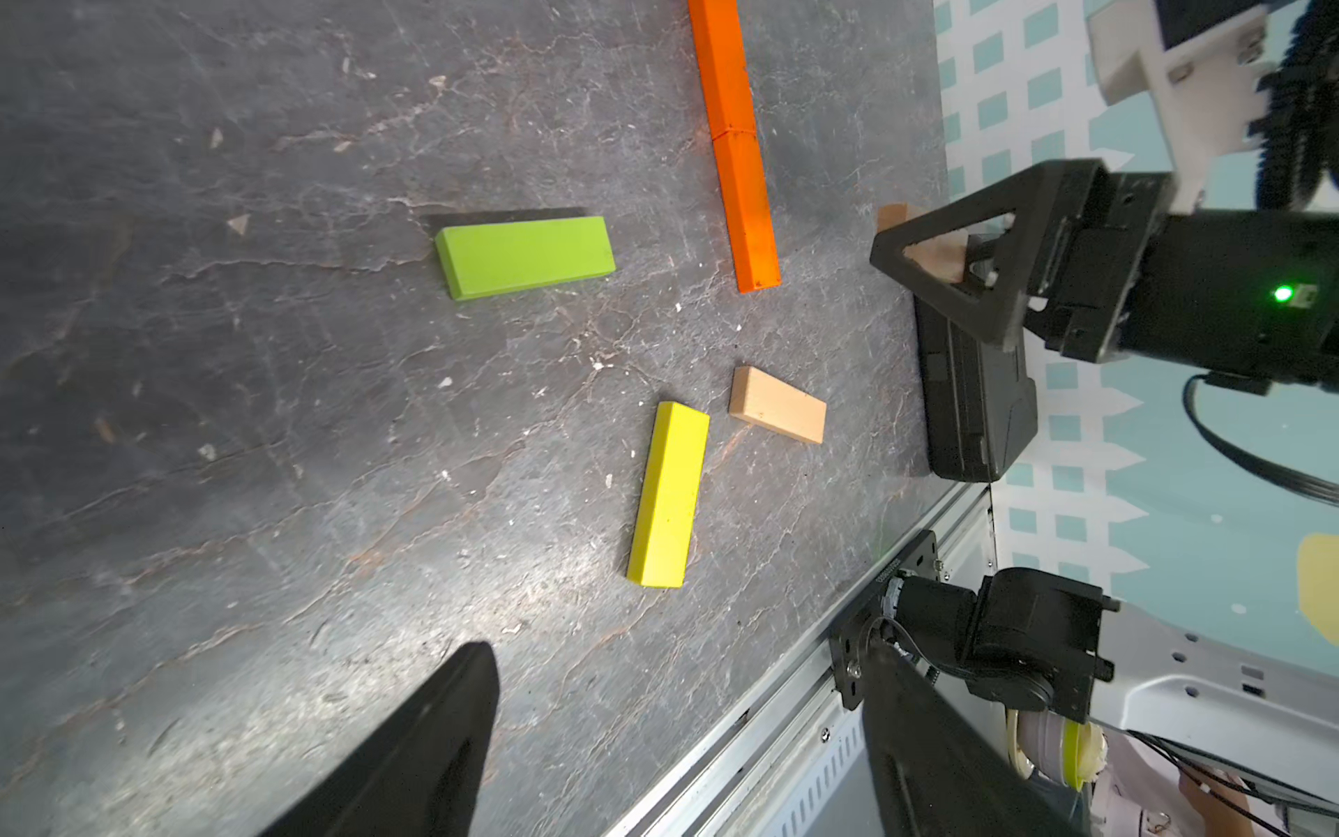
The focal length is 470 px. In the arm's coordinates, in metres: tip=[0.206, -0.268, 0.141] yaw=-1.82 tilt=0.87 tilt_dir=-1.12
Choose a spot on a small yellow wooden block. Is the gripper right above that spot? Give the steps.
Small yellow wooden block: pixel (769, 402)
Going straight down, the gripper lands at: (463, 552)
Offset right in the image ≈ 0.184 m
Offset up in the image ≈ 0.062 m
Image right, in the arm's axes = (cos(yaw), sin(yaw)) = (cos(-1.82), sin(-1.82)) = (-0.247, -0.969)
Image up, in the arm's axes = (-sin(yaw), cos(yaw)) = (0.969, -0.247)
Move = offset right * image right + offset up * image up = 0.184 * (-0.247, -0.969) + 0.062 * (0.969, -0.247) = (0.015, -0.194) m
Goal = tip + move = (0.206, -0.268) + (0.015, -0.194) = (0.221, -0.462) m
Distance to move = sqrt(0.015^2 + (-0.194)^2) = 0.195 m
Lined up (within 0.02 m)? 0.195 >= 0.02, so no
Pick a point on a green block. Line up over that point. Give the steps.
Green block: pixel (527, 254)
Going straight down, the gripper lands at: (463, 552)
Offset right in the image ≈ 0.019 m
Offset up in the image ≈ 0.115 m
Image right, in the arm's axes = (cos(yaw), sin(yaw)) = (cos(-1.82), sin(-1.82)) = (-0.247, -0.969)
Image up, in the arm's axes = (-sin(yaw), cos(yaw)) = (0.969, -0.247)
Move = offset right * image right + offset up * image up = 0.019 * (-0.247, -0.969) + 0.115 * (0.969, -0.247) = (0.107, -0.047) m
Goal = tip + move = (0.206, -0.268) + (0.107, -0.047) = (0.313, -0.315) m
Distance to move = sqrt(0.107^2 + (-0.047)^2) = 0.117 m
Lined up before moving (within 0.02 m)? 0.117 >= 0.02, so no
